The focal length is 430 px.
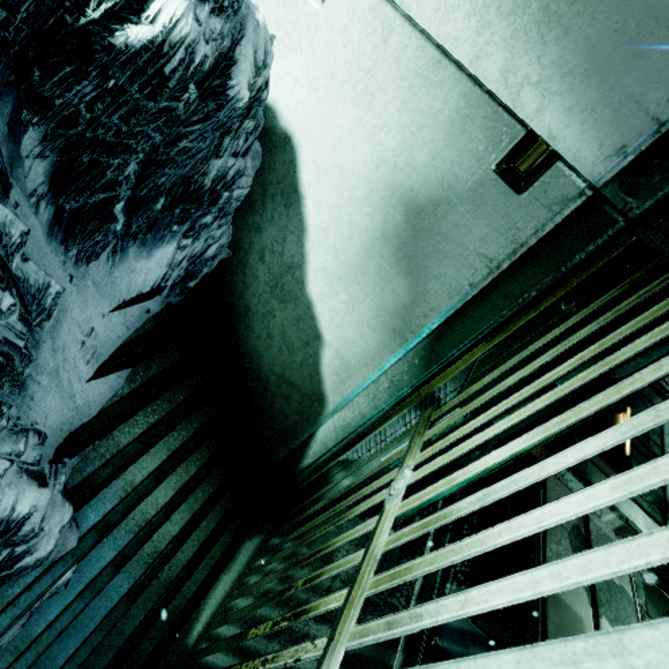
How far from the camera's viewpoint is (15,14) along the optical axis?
2.74 ft

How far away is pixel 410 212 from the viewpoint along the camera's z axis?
1.78 metres

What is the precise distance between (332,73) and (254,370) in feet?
5.05

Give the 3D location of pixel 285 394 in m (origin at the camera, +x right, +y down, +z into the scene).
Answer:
(-0.29, 0.35, 2.49)

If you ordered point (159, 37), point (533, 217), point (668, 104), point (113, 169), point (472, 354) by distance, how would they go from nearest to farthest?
point (159, 37) → point (113, 169) → point (668, 104) → point (533, 217) → point (472, 354)

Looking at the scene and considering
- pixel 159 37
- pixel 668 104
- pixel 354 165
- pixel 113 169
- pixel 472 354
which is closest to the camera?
pixel 159 37

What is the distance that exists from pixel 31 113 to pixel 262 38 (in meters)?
0.71

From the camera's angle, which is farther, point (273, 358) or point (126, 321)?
point (273, 358)

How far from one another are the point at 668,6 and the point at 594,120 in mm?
307

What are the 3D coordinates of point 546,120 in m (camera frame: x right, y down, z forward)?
(0.70, -0.71, 1.49)

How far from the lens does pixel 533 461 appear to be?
18.0ft

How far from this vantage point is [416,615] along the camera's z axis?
1.00 m

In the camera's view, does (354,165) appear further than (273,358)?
No

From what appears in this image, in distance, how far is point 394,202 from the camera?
70.7 inches

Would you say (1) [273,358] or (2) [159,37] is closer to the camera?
(2) [159,37]

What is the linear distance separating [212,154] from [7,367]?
1036mm

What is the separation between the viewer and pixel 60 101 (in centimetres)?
98

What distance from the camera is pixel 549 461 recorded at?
3.47 feet

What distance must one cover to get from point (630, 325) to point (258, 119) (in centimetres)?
148

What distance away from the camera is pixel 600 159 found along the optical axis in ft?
4.85

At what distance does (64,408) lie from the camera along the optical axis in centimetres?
153

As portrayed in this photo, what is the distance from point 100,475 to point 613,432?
1773 mm

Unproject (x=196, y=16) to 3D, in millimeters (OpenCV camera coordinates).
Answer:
(-330, -753, 1017)
